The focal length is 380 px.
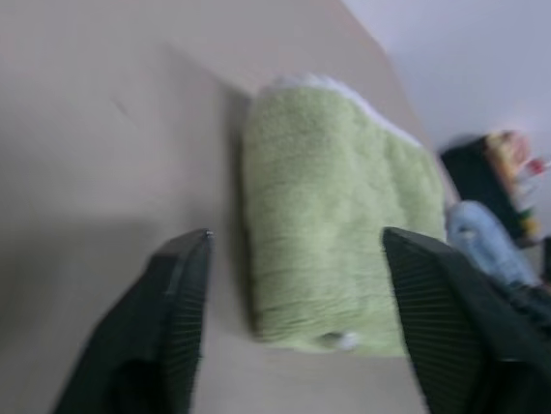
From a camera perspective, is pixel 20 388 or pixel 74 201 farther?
pixel 74 201

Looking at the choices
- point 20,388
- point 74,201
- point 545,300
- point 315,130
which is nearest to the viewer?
point 20,388

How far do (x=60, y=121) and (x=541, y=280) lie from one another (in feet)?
1.220

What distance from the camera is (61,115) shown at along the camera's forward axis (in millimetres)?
110

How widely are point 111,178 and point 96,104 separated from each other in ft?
0.090

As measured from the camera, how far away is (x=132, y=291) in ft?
0.237

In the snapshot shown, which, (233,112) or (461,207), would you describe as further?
(461,207)

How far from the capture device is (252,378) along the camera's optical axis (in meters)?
0.126

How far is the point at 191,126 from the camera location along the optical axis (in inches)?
6.24

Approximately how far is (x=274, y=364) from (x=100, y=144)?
0.315 ft

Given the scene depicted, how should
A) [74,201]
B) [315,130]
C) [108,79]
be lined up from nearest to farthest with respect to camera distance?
[74,201]
[108,79]
[315,130]

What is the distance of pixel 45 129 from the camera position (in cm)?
10.4

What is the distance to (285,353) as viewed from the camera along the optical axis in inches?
5.73

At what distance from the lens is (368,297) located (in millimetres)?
157

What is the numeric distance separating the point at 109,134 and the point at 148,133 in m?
0.016

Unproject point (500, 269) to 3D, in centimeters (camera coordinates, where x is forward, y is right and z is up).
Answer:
(50.7, 29.4, -8.2)

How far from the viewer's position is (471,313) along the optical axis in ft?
0.215

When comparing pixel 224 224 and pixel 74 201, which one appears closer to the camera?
pixel 74 201

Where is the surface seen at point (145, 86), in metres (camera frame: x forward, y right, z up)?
(0.146, -0.050, 0.046)

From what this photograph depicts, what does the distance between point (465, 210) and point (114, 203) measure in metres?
0.517

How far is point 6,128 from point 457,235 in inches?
20.18

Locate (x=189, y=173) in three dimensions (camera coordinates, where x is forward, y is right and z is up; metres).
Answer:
(0.143, -0.032, 0.013)

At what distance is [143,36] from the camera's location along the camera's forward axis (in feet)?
0.521
